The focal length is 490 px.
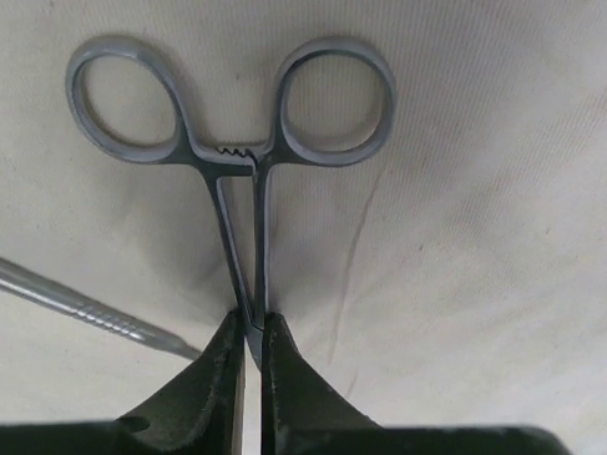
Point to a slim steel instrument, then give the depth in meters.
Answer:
(28,292), 0.134 meters

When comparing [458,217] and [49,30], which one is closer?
[49,30]

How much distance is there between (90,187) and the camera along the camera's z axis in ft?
0.34

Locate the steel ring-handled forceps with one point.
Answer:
[237,156]

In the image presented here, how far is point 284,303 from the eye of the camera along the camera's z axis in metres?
0.14

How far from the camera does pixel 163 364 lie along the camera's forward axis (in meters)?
0.17

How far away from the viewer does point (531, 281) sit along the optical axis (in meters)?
0.14

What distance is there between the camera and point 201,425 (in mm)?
69

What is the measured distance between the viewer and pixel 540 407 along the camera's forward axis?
214mm

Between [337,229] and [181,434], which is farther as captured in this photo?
[337,229]

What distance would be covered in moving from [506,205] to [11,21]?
10.1 centimetres

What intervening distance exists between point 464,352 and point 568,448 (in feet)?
0.49

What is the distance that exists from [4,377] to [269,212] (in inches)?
5.70

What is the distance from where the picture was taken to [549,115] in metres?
0.09

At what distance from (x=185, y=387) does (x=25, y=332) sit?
95 millimetres

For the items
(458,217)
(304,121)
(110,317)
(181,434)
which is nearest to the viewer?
(181,434)

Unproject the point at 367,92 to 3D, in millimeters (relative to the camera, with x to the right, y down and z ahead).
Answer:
(11, -23, 86)

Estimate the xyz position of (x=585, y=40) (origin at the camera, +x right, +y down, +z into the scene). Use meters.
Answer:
(0.045, -0.030, 0.079)

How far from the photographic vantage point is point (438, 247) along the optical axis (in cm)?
12.2
